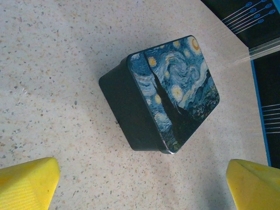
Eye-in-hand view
the blue tin seen at (175, 92) lateral side ... right
